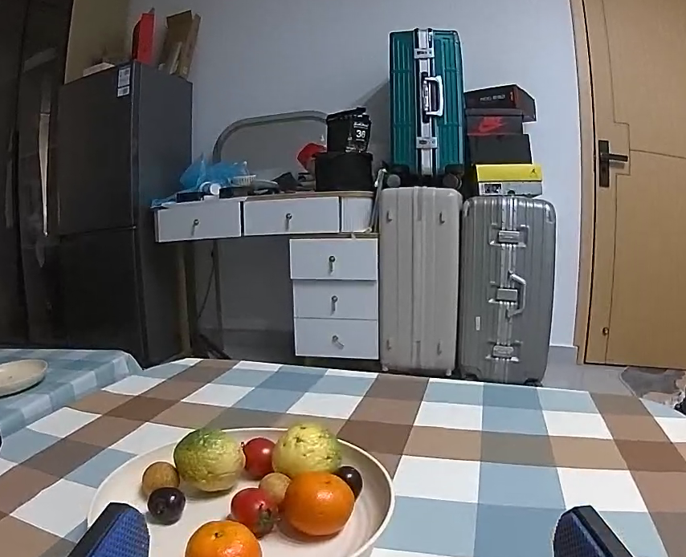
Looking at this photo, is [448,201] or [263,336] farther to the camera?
[263,336]

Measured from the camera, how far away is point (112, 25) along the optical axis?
7.888 feet

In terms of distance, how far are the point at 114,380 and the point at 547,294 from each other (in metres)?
1.454

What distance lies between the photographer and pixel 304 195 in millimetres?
1931

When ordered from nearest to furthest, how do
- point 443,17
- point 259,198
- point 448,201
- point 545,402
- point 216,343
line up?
point 545,402 → point 448,201 → point 259,198 → point 443,17 → point 216,343

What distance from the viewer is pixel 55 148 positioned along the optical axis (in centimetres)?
220.9

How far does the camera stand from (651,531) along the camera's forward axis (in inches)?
9.88

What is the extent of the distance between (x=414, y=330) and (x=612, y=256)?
1.076m

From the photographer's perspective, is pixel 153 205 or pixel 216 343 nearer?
pixel 153 205

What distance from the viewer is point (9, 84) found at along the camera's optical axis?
225.0cm

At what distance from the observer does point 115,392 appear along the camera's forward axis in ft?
1.805

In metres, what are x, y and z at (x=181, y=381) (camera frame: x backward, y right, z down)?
(-0.592, -0.205, 0.125)

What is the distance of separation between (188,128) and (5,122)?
1162 mm

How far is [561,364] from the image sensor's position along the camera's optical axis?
2.181 meters

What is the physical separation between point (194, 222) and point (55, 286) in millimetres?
991

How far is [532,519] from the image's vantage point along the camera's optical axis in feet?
0.930

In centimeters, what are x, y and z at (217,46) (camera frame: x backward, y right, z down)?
(-241.7, -66.8, -129.2)

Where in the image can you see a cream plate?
(369,526)
